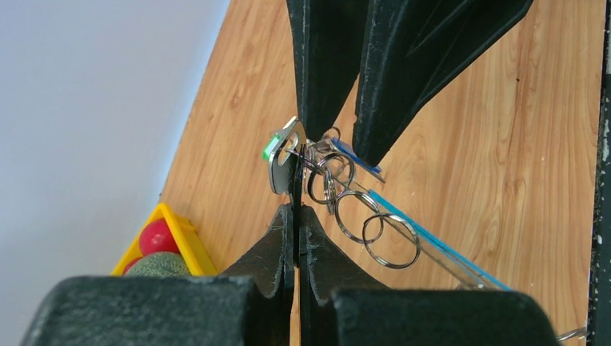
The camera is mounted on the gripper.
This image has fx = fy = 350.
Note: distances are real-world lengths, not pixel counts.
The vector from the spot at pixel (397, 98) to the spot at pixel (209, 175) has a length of 22.7 inches.
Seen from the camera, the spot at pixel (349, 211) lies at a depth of 17.3 inches.
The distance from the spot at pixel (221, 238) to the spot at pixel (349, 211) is 9.6 inches.
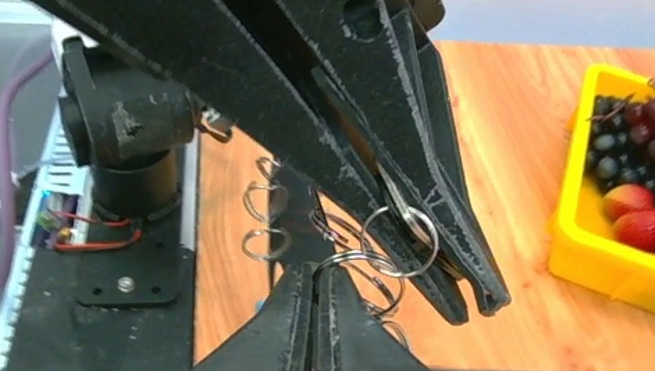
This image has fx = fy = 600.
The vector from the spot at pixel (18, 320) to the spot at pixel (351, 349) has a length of 14.7 inches.
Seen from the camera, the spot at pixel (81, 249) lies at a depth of 17.1 inches.
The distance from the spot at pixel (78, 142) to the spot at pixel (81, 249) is 4.0 inches.
